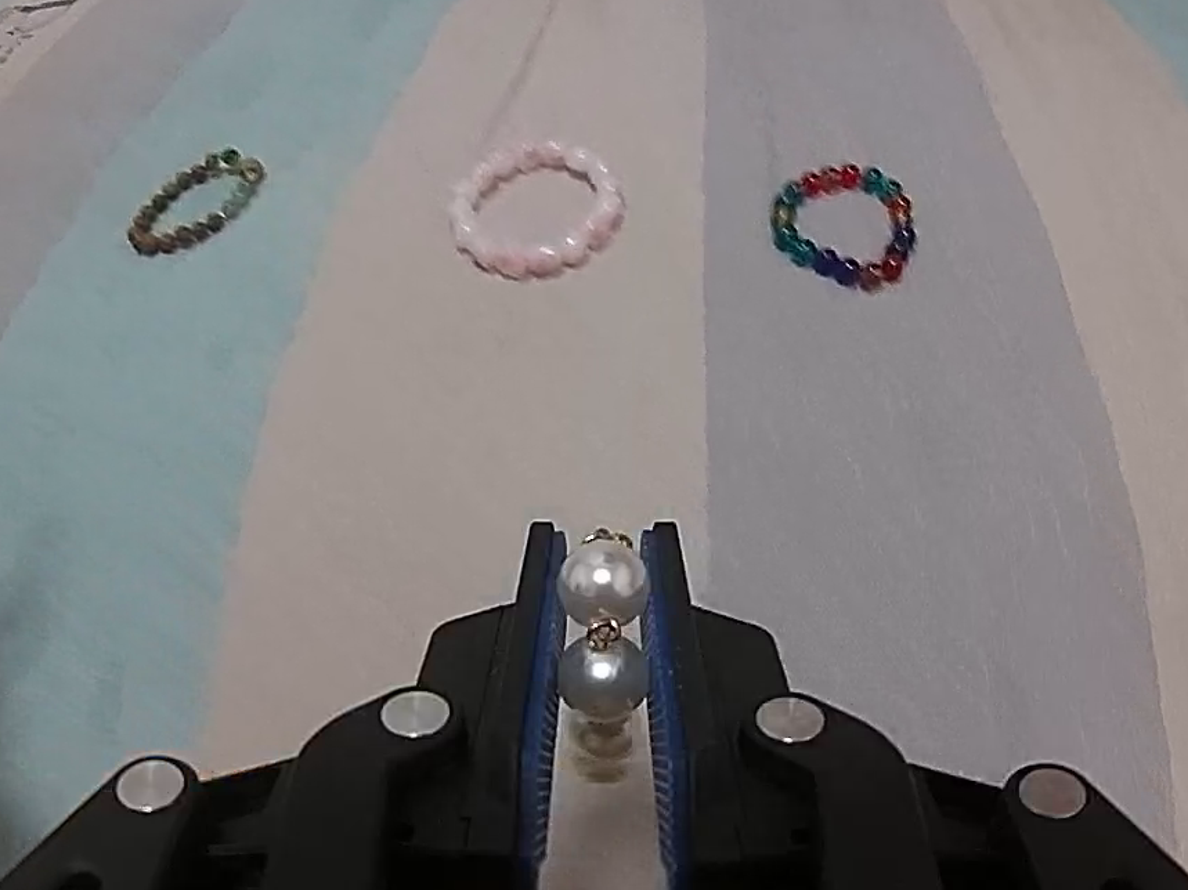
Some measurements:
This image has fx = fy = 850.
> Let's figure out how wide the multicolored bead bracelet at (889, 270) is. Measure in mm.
60
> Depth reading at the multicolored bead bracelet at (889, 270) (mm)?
316
